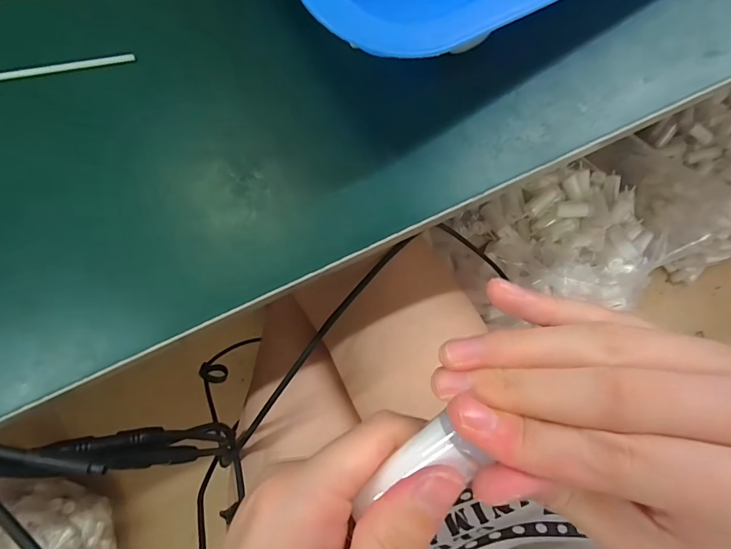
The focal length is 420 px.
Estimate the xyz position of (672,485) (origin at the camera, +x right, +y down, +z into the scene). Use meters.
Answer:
(0.075, 0.052, 0.099)

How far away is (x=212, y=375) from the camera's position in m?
0.549

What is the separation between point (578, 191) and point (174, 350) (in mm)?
568

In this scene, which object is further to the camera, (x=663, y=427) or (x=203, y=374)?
(x=203, y=374)

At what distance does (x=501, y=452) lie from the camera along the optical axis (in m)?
0.110

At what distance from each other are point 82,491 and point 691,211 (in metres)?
1.313

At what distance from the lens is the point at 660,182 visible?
0.796 m

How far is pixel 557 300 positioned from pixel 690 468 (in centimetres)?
5.3

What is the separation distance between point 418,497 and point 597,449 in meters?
0.049

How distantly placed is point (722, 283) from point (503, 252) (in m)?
0.688

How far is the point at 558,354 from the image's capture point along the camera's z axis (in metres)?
0.118

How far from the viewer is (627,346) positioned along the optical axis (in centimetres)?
11.4

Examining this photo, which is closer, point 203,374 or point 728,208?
point 203,374

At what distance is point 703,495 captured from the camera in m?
0.097

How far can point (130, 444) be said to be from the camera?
0.711 ft

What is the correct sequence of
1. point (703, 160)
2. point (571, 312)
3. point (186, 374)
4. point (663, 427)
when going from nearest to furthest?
point (663, 427), point (571, 312), point (186, 374), point (703, 160)

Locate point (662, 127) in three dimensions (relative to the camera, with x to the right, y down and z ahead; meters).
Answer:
(0.525, -0.255, 0.762)

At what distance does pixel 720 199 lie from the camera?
0.744 m

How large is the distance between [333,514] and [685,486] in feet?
0.291

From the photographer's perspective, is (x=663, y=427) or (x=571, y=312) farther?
(x=571, y=312)

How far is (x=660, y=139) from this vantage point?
77.1cm

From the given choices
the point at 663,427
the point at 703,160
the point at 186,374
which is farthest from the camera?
the point at 703,160

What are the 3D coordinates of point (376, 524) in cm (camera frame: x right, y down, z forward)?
(0.3, 6.9, 11.1)
